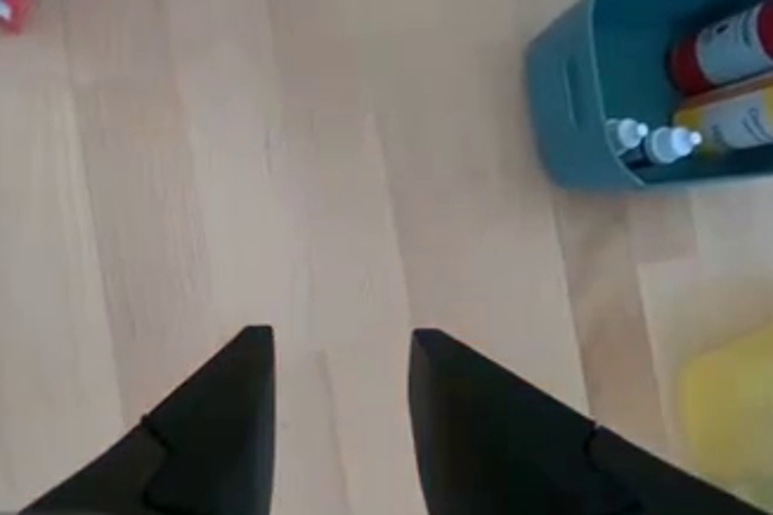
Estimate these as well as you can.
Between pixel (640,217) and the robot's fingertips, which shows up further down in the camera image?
The robot's fingertips.
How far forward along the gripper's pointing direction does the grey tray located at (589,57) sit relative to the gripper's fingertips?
Approx. 25.5 centimetres.
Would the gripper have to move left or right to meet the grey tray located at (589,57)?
Right.
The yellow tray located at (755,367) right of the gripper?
Yes.
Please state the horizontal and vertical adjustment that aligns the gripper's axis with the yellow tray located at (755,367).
Right by 22.4 centimetres; down by 13.9 centimetres.
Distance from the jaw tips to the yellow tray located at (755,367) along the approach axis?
Approx. 23.4 centimetres.
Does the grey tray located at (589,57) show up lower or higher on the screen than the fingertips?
Higher.
